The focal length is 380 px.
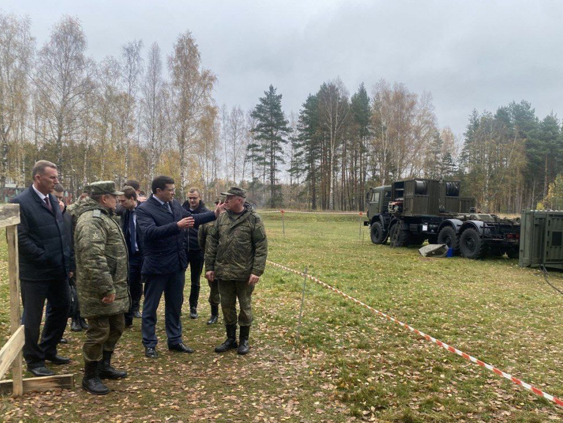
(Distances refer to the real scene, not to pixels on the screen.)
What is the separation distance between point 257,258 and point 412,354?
87.5 inches

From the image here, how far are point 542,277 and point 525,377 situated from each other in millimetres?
7340

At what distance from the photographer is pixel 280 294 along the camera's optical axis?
763 cm

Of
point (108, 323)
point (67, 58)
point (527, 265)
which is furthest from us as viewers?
point (67, 58)

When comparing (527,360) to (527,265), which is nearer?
(527,360)

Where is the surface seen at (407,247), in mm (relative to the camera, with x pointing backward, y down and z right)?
(-16516, 1554, 5511)

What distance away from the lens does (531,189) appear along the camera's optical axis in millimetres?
47179

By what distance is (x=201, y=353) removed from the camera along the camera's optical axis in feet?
15.2

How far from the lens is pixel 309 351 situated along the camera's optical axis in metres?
4.74

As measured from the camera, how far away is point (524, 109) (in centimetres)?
4917

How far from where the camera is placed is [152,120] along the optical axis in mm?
27296

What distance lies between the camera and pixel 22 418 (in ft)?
10.3

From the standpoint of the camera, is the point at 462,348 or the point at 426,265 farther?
the point at 426,265

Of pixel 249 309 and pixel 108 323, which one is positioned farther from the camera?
pixel 249 309

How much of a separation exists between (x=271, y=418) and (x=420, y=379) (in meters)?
1.68

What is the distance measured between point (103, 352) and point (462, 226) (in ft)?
41.1

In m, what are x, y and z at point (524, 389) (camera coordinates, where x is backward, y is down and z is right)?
(-3.71, 1.76, 2.40)

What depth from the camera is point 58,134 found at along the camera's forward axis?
23487 millimetres

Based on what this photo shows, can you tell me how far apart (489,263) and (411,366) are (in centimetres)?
948

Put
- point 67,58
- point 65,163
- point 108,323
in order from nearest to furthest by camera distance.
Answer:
point 108,323
point 67,58
point 65,163

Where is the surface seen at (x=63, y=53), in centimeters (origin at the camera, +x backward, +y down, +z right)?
(-2364, -960, -1328)

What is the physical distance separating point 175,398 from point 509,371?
3.56 metres

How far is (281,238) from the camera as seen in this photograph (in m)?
19.3
